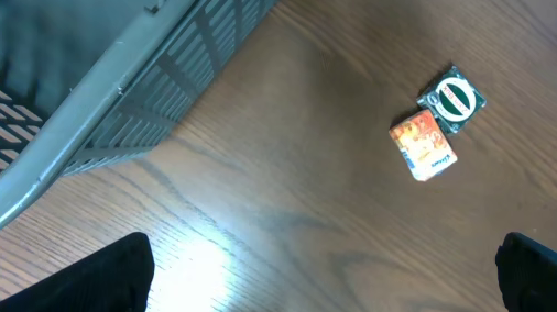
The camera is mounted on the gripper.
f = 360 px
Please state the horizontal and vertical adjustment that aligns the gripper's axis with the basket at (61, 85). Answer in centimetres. 29.8 cm left / 6.2 cm down
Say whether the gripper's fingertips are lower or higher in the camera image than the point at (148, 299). higher
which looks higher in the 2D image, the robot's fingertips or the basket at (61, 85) the basket at (61, 85)
